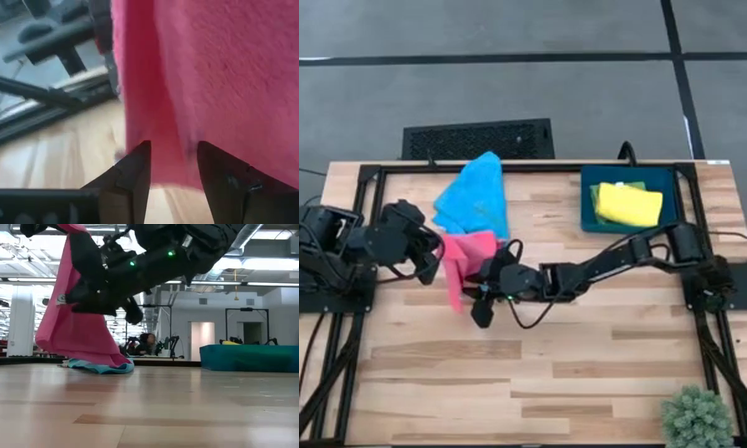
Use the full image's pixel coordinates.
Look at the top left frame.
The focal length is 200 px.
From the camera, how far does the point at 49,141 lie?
0.343 m

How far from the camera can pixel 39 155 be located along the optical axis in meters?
0.324

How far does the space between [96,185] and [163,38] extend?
80 mm

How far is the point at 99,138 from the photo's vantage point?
1.020 ft

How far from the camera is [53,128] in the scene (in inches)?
14.54

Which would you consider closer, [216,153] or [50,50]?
[216,153]

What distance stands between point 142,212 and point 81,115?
0.321m

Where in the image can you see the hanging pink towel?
(248,74)

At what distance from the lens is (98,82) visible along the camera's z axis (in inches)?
16.24

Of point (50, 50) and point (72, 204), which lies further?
point (50, 50)

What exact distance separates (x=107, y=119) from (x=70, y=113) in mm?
90

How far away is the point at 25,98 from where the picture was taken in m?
0.348

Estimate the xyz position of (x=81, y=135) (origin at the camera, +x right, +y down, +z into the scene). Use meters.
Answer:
(-0.111, 0.038, 0.331)

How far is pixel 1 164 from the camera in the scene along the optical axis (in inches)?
13.15

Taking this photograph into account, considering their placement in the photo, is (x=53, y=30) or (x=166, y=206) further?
(x=53, y=30)

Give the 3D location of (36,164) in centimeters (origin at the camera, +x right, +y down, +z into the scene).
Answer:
(-17.1, 7.9, 30.9)

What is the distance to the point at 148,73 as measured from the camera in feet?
0.368

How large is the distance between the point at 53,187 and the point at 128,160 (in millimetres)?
236
